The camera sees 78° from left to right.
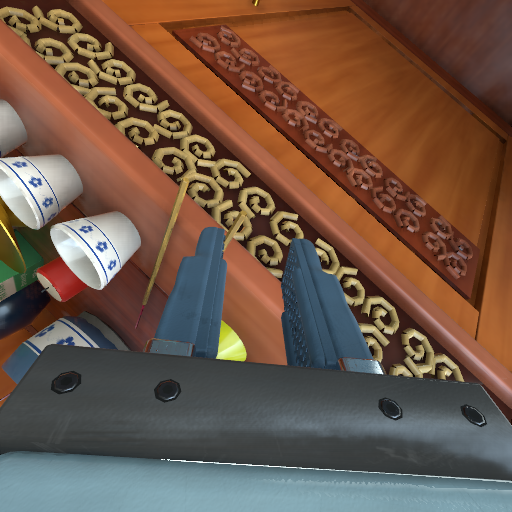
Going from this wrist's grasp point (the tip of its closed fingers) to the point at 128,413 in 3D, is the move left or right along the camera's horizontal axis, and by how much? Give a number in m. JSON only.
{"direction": "left", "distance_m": 0.021}

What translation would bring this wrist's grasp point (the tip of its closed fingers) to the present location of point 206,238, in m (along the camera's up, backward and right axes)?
(0.008, 0.021, -0.020)

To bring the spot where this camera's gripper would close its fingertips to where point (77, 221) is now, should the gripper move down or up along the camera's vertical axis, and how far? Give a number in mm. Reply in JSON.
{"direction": "up", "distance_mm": 26}

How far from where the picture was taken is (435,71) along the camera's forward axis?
834 mm

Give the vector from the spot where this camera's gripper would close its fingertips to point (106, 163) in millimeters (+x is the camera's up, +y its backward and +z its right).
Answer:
(68, -72, -107)

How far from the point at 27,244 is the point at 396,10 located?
1069mm

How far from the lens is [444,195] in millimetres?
484

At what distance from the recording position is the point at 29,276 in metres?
0.484

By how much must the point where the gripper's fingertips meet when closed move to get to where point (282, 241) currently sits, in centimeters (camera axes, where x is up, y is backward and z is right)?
(1.5, -13.8, 2.5)

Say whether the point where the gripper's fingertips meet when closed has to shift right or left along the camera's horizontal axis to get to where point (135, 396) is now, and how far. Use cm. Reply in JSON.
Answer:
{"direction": "left", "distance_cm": 2.1}

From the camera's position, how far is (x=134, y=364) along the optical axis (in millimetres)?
61

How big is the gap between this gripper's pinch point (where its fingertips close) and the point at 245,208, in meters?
0.146

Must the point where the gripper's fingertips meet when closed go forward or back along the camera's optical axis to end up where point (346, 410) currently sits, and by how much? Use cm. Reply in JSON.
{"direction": "back", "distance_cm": 9.4}

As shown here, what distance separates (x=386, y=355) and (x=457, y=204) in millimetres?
333

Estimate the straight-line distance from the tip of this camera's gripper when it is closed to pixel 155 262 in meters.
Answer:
0.134

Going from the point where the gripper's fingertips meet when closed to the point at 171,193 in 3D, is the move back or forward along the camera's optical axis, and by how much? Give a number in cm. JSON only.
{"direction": "forward", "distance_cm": 6.9}

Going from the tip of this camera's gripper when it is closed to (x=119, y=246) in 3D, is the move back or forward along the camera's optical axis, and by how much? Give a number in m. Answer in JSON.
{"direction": "forward", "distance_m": 0.085}

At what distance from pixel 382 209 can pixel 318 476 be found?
38.2 centimetres

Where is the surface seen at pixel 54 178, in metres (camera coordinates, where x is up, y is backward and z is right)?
(0.060, -0.242, -0.155)

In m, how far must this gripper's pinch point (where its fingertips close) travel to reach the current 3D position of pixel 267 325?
0.084
